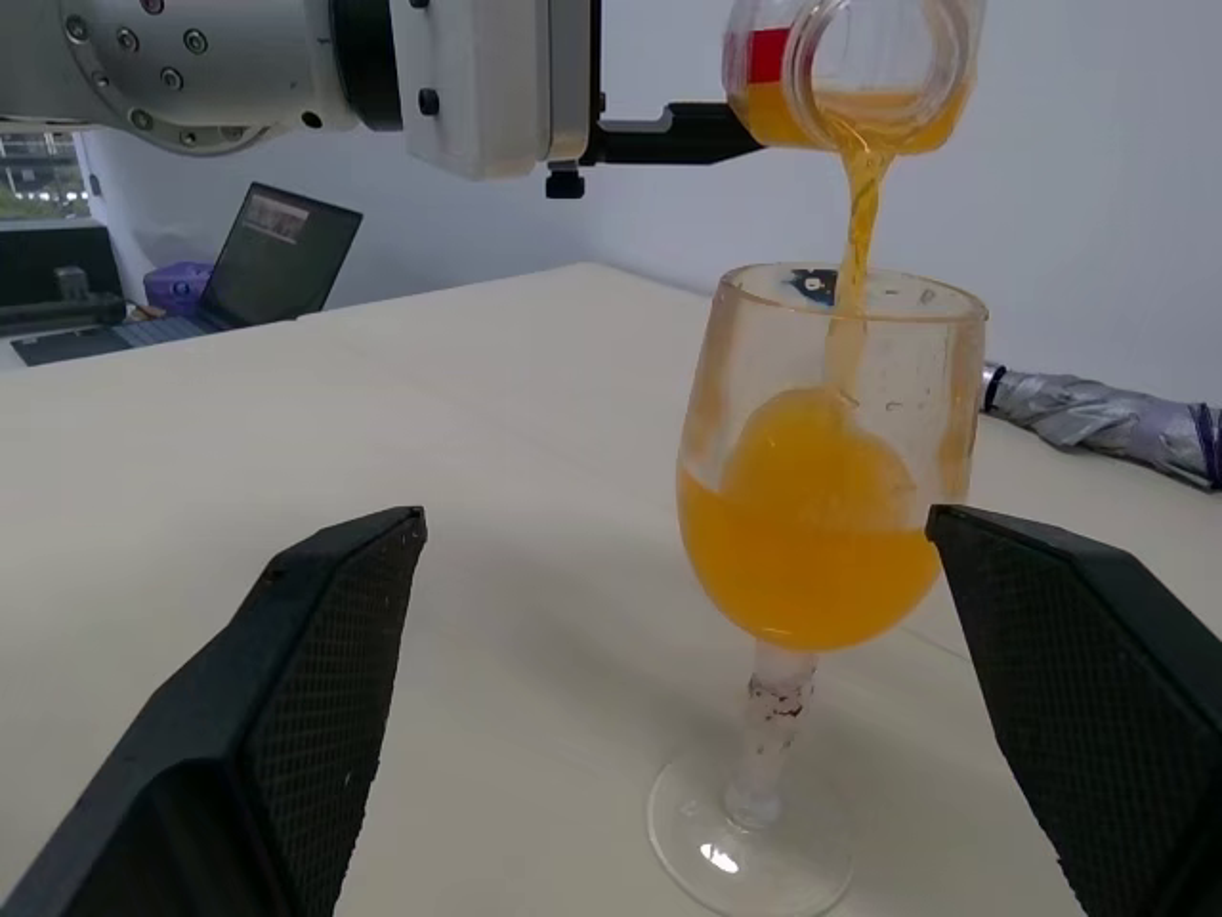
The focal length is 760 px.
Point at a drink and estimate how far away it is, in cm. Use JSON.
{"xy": [808, 553], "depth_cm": 16.1}
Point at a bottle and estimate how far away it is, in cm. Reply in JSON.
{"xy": [816, 71], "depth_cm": 14.7}
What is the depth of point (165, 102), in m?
0.21
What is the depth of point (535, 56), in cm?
15.4
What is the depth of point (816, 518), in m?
0.16
